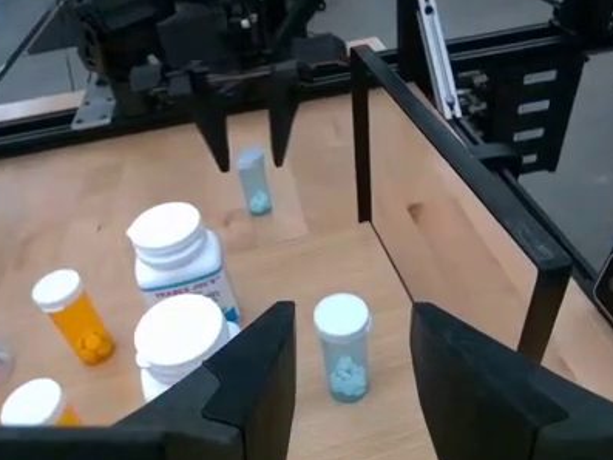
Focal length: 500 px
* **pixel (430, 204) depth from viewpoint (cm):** 24.2
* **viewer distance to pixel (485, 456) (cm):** 6.9
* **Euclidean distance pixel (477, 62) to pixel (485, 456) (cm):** 69.1
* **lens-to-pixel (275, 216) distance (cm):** 47.8
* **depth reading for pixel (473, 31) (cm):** 301.4
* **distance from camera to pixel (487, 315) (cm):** 20.8
